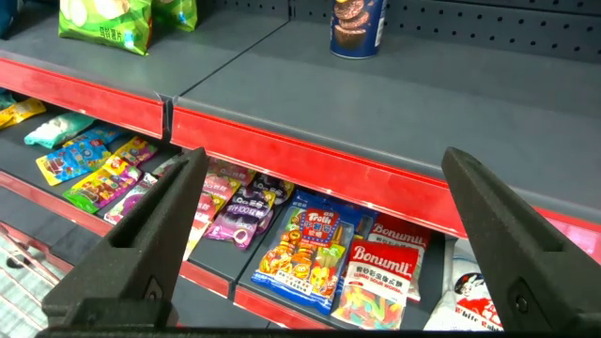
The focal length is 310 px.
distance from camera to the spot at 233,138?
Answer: The z-distance from the camera to the spot at 233,138 is 28.9 centimeters.
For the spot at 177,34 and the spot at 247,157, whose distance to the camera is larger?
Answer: Checking the spot at 177,34 against the spot at 247,157, the farther from the camera turns out to be the spot at 177,34.
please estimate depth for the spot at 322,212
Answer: The distance from the camera to the spot at 322,212 is 68.4 centimeters.
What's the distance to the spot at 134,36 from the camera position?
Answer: The spot at 134,36 is at a depth of 39.5 centimeters.
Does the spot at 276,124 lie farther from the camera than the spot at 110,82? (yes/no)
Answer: no
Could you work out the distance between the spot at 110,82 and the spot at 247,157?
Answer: A straight line from the spot at 110,82 to the spot at 247,157 would be 18.8 centimeters long.
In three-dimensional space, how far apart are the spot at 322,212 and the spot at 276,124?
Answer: Measured in 3D, the distance from the spot at 322,212 to the spot at 276,124 is 43.6 centimeters.
